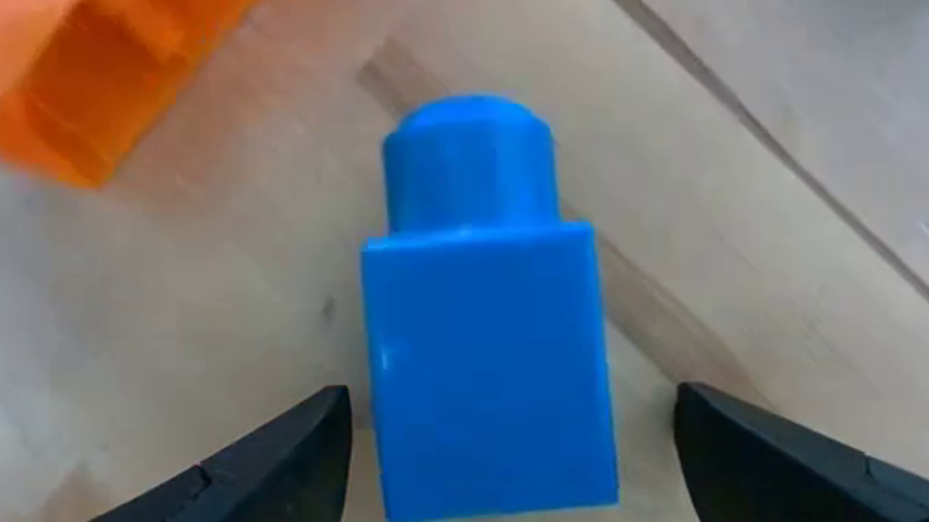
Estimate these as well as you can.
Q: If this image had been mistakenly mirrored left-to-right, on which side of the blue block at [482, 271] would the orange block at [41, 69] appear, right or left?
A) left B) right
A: B
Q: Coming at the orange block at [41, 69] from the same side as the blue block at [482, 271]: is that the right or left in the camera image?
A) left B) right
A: B
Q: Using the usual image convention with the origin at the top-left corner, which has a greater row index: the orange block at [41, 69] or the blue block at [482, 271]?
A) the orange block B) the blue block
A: B
